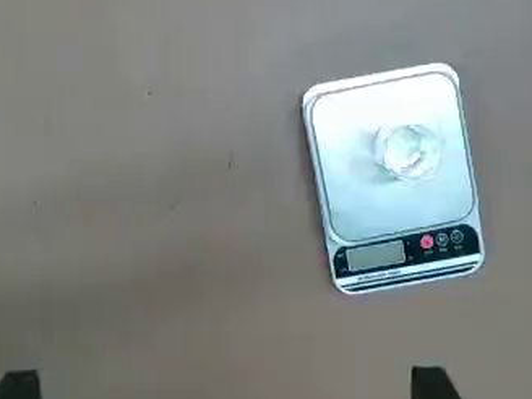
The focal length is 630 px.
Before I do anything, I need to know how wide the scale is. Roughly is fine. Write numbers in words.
Fourteen centimetres.
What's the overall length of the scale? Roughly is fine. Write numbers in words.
Twenty centimetres.
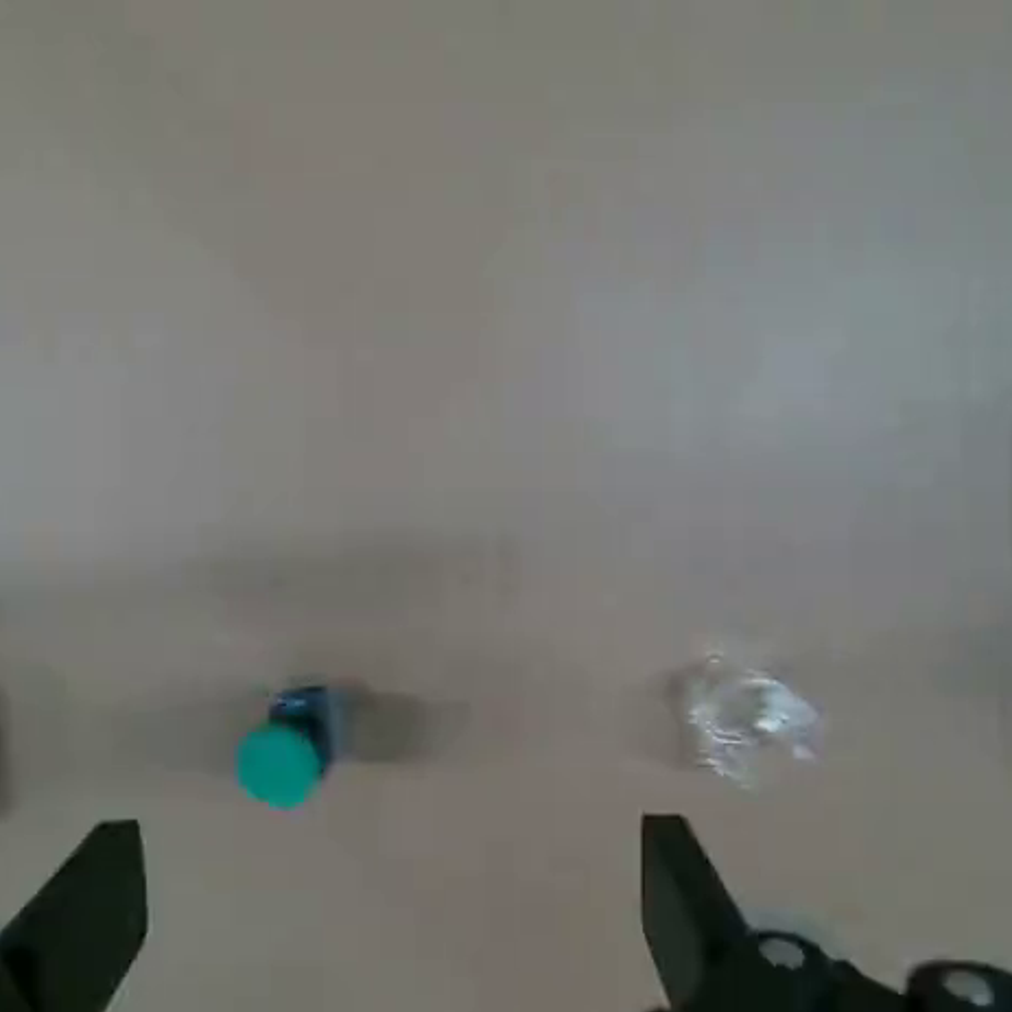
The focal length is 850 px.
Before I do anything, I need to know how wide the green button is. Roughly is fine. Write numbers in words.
Four centimetres.
